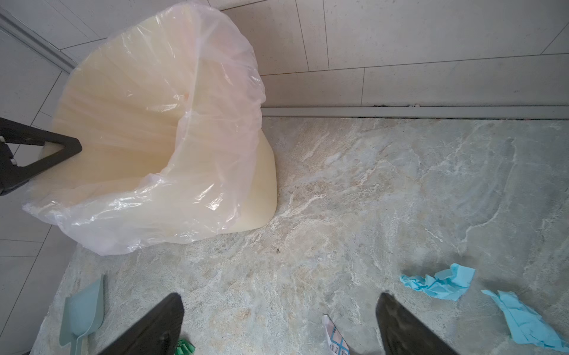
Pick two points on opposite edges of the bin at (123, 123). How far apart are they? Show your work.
Real size ≈ 27.6 cm
Opposite edges: (123, 32), (160, 243)
Size in pixels = √((160 - 123)² + (243 - 32)²) = 214 px
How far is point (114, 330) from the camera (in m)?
0.450
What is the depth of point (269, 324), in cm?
34.5
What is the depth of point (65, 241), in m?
0.604
